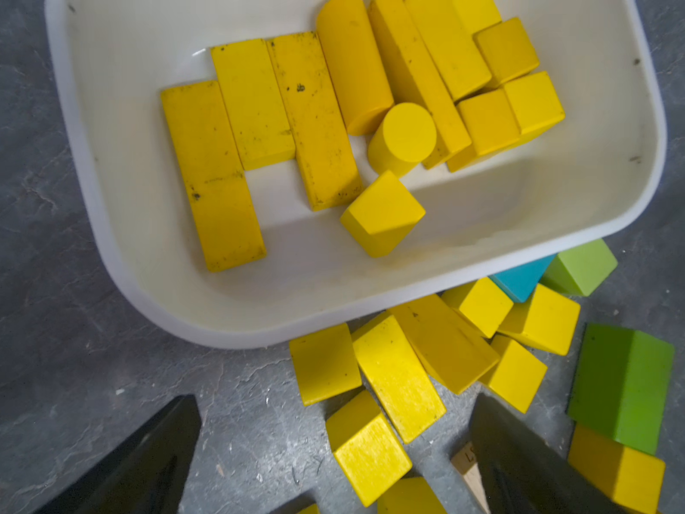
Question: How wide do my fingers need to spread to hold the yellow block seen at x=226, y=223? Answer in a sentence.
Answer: The yellow block seen at x=226, y=223 has a width of 0.03 m.

